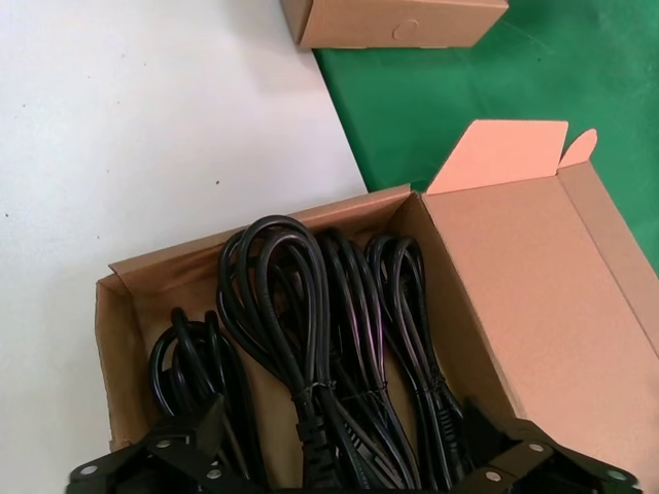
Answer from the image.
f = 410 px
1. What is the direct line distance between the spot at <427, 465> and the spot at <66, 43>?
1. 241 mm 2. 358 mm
2
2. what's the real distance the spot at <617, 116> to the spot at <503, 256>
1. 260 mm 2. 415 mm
1
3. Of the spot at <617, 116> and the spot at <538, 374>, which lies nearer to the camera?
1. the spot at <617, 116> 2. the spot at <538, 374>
2
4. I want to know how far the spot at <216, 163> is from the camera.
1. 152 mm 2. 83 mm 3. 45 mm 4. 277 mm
4
